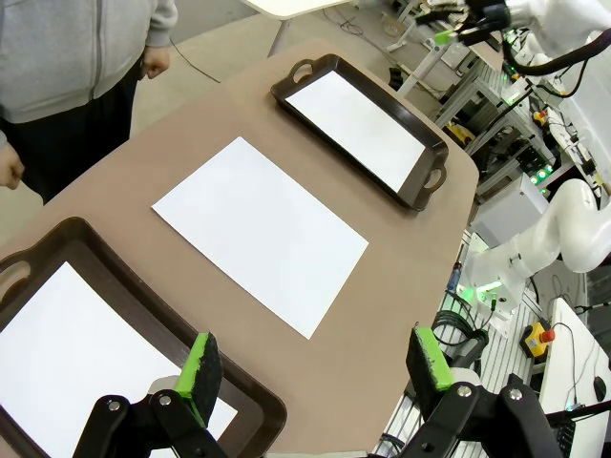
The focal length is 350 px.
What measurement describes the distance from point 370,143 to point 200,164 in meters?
0.372

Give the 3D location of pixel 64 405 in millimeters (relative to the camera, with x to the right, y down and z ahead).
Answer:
(-282, 207, 300)

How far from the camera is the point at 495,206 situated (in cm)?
201.2

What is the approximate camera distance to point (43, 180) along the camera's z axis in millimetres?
624

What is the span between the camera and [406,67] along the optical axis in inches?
118.96

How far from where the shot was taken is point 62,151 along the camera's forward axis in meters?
0.581

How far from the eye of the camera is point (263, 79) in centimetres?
69.0

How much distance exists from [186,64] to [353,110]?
158.7 cm

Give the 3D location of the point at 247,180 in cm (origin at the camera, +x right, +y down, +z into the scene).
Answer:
(-8.9, -8.2, 55.7)

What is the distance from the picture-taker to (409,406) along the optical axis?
0.631m

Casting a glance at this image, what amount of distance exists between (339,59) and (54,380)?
0.874 meters

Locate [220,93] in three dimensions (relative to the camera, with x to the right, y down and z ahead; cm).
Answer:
(-16.0, -26.6, 62.2)

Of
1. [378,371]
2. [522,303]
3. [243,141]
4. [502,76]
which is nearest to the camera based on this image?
[378,371]

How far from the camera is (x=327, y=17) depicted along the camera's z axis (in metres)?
2.942

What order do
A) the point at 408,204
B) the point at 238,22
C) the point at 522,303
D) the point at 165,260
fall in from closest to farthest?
the point at 165,260
the point at 408,204
the point at 522,303
the point at 238,22

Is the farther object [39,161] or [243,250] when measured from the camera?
[39,161]

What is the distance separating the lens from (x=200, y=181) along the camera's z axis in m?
0.520

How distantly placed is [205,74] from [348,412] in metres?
2.000

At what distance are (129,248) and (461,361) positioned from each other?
0.712m

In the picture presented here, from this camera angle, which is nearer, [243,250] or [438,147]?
[243,250]

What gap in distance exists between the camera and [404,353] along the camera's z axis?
20.78 inches

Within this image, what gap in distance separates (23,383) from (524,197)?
238.4 cm

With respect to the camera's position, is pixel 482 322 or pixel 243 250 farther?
pixel 482 322
